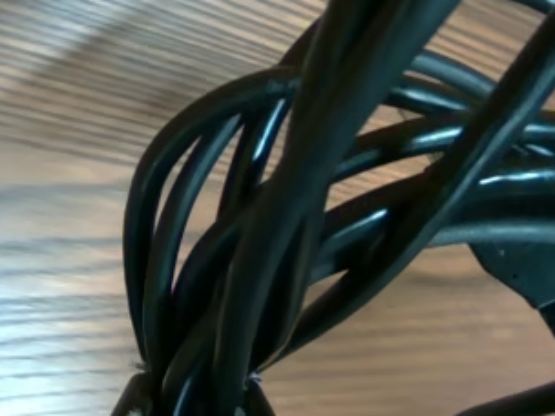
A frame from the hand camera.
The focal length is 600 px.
Q1. From where this photo was taken, how far away is the spot at pixel 415,300, in mm? A rough figure will do. Return JSON.
A1. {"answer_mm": 257}

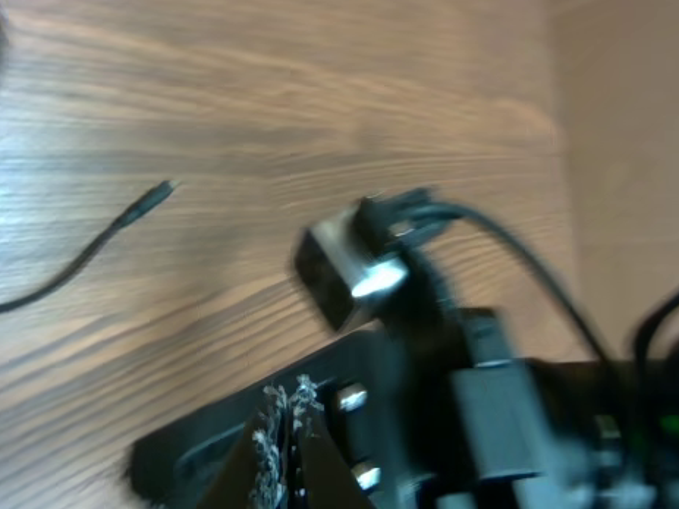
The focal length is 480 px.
Q2. From where this photo was taken, how far away is the spot at pixel 179,21, in mm? A rough figure will do. Return JSON.
A2. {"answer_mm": 300}

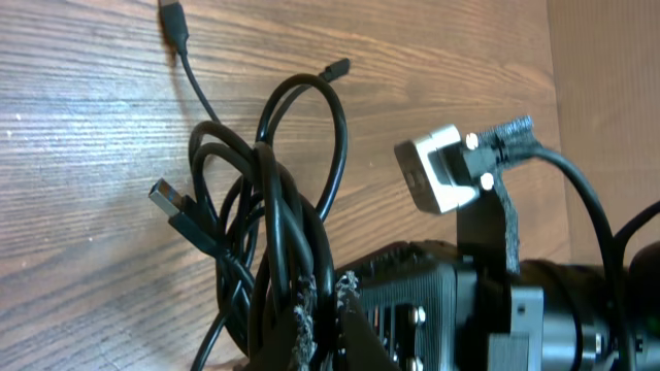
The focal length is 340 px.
Q3. From where this photo was taken, how far away is the spot at pixel 575,330, in mm? A rough figure will do. Return JSON.
A3. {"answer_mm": 142}

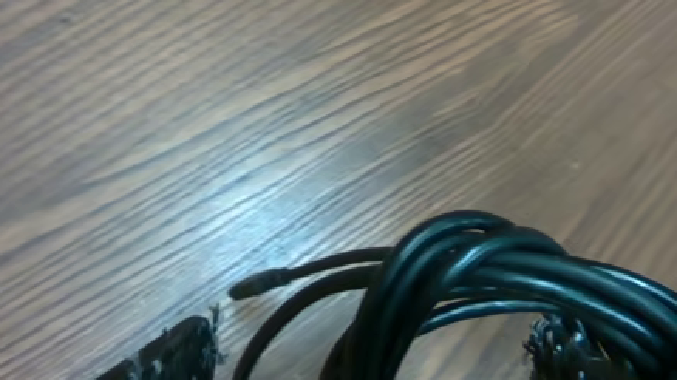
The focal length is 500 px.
Q4. From where this photo was taken, how far away is the spot at pixel 302,373, in mm? A rough figure will do. Return JSON.
A4. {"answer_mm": 235}

